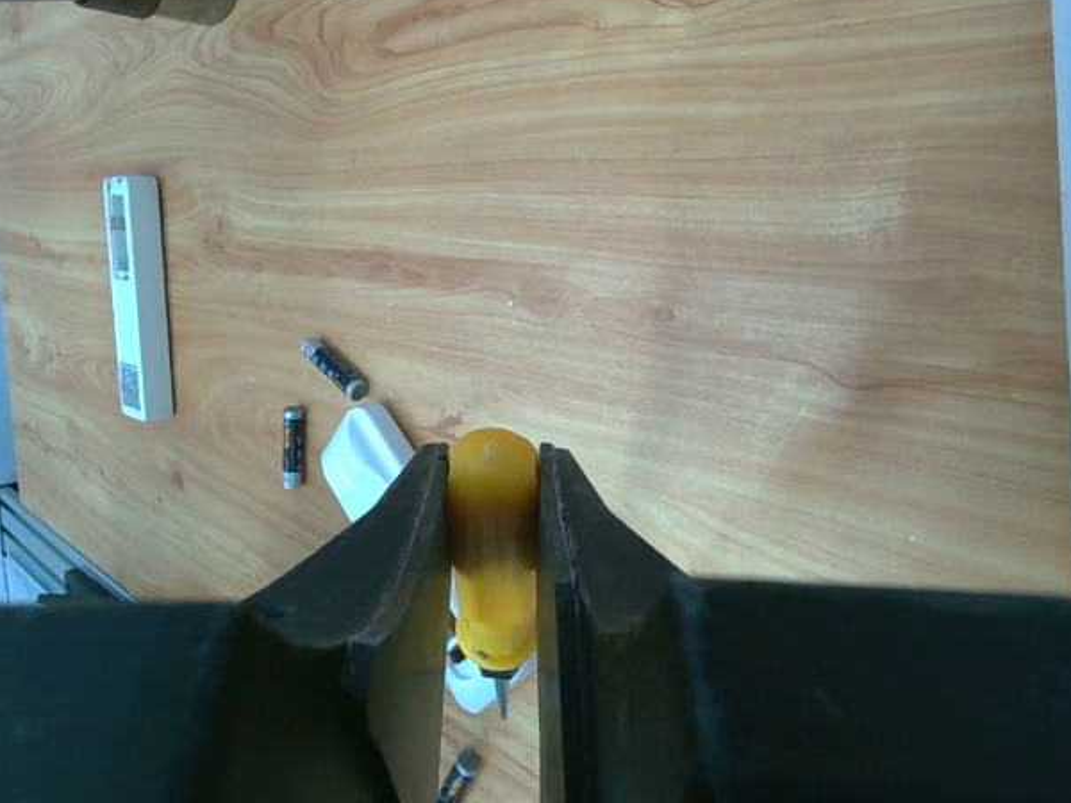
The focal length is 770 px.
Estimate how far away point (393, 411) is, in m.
0.338
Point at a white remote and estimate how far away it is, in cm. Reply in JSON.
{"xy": [132, 195], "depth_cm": 45.0}
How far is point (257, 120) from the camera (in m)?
0.382
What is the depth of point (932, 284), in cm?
19.0
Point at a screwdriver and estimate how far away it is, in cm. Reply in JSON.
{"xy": [495, 468], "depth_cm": 13.1}
